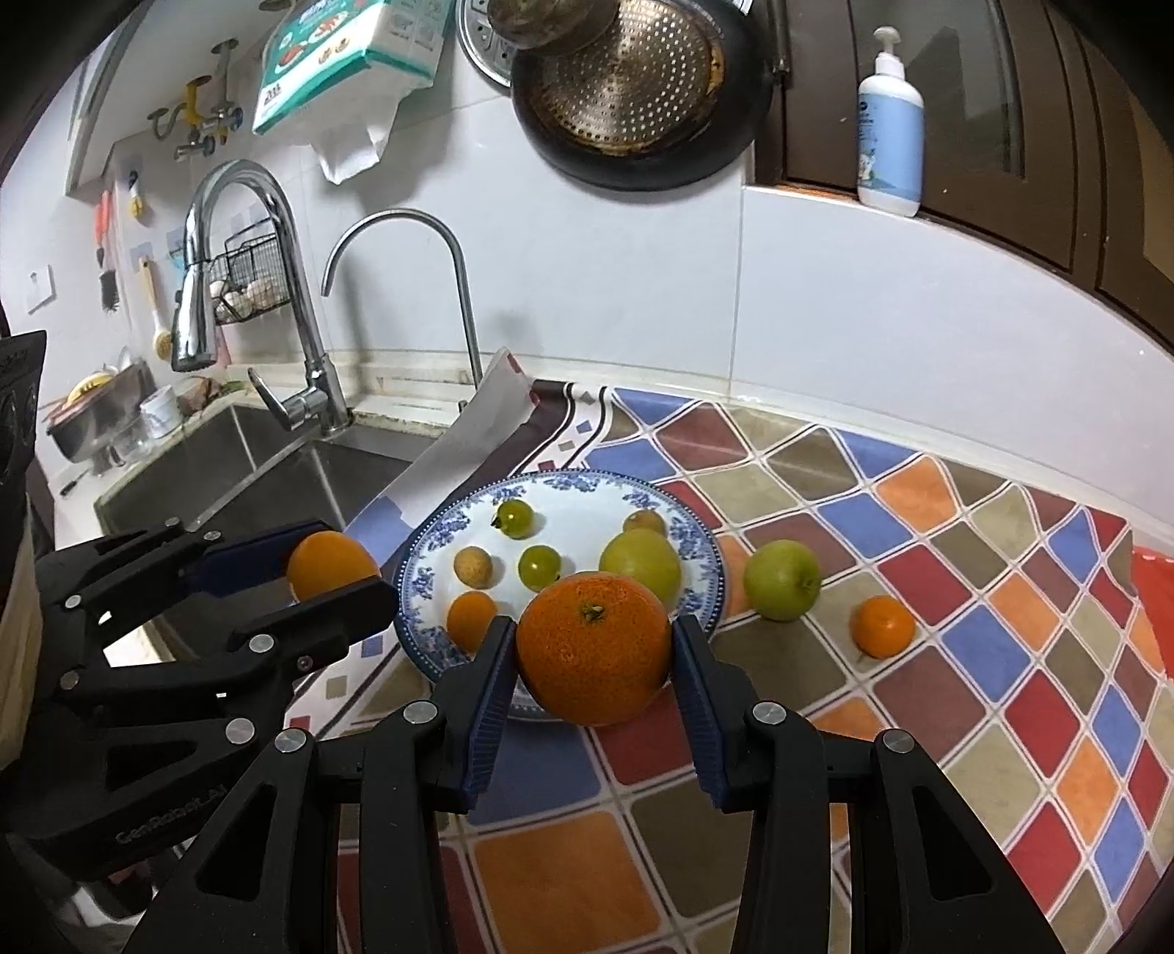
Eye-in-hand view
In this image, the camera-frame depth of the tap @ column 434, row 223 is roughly 306 mm.
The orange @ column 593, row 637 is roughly 39 mm across.
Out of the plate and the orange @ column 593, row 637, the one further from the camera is the plate.
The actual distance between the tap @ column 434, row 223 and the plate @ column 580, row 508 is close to 270 mm.
